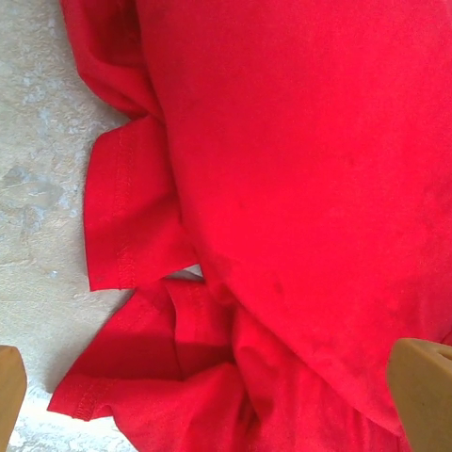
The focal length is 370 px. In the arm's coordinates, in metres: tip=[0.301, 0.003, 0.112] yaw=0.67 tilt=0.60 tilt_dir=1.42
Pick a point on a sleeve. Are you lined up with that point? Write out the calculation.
Sleeve: pixel (122, 217)
Where the gripper would land if it went straight down: (116, 285)
Offset right in the picture ≈ 0.003 m
Offset up in the picture ≈ 0.032 m
Picture right, in the arm's axes = (cos(yaw), sin(yaw)) = (cos(0.67), sin(0.67)) = (0.784, 0.621)
Picture up, in the arm's axes = (-sin(yaw), cos(yaw)) = (-0.621, 0.784)
Move = offset right · picture right + offset up · picture up = 0.003 · (0.784, 0.621) + 0.032 · (-0.621, 0.784) = (-0.018, 0.027) m
New position = tip + move = (0.301, 0.003) + (-0.018, 0.027) = (0.283, 0.030) m
Length of the move = √((-0.018)² + 0.027²) = 0.032 m
Lined up (within 0.02 m)? 0.032 ≥ 0.02, so no
